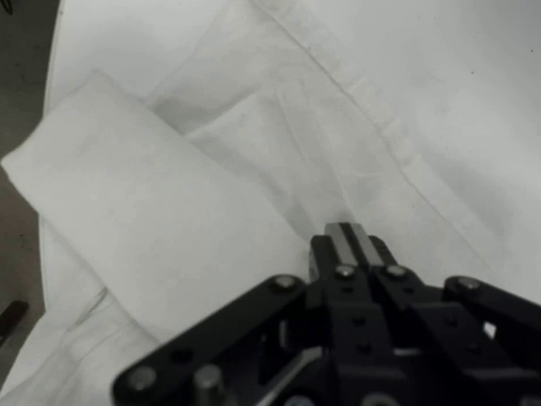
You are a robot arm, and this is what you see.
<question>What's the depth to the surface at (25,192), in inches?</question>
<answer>7.1 in</answer>
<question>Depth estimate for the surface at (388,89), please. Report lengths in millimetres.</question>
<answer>205 mm</answer>
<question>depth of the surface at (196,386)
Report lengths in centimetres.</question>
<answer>8.5 cm</answer>
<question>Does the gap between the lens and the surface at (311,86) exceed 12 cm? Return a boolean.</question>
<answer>True</answer>
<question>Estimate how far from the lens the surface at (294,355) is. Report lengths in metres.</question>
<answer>0.123 m</answer>
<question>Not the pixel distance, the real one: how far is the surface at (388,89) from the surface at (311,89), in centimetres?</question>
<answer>4.3 cm</answer>
